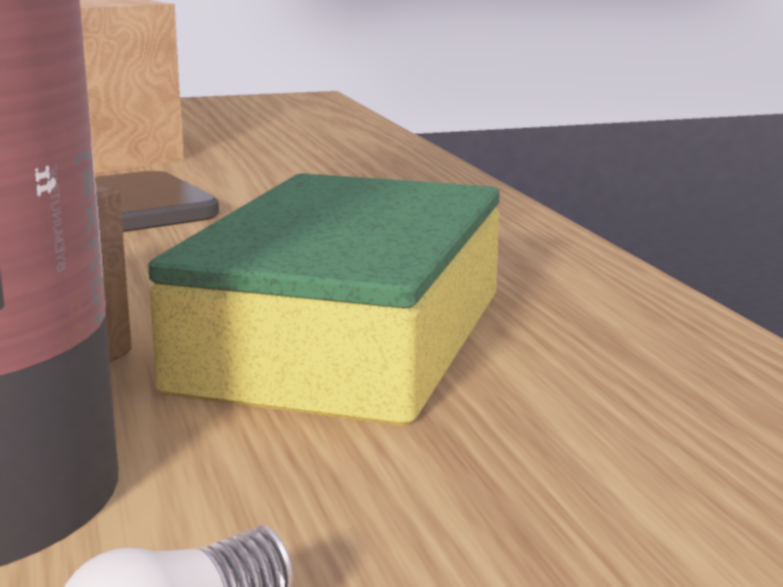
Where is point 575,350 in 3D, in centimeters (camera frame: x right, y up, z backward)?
(5.5, -1.7, -33.3)

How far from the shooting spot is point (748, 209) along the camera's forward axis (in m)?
3.87

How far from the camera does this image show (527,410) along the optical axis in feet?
0.96

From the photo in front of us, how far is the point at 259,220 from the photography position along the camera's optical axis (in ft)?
1.07

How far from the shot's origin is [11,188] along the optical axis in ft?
0.67

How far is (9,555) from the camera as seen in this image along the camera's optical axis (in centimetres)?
22.2

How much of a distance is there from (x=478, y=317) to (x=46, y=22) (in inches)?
7.12

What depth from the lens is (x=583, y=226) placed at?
365.4cm

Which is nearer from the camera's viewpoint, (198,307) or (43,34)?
(43,34)

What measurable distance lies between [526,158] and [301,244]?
14.534 ft

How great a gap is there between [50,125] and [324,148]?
16.25 inches

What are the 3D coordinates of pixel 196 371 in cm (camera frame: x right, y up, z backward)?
(-5.1, -2.0, -29.3)

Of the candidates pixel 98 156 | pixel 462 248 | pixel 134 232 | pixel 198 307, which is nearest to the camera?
pixel 198 307

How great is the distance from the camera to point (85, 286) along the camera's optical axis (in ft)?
0.75

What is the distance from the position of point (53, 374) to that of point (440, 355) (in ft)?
0.38

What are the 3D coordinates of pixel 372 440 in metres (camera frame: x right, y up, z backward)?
(-0.005, -0.036, -0.275)

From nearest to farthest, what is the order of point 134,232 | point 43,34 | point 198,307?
point 43,34 → point 198,307 → point 134,232

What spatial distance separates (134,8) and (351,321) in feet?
1.08

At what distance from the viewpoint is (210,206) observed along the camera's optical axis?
0.47 meters

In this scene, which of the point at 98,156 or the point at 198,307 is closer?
the point at 198,307

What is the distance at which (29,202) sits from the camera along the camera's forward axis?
0.683ft

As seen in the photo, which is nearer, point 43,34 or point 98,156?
point 43,34

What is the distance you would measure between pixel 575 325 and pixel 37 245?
7.48 inches
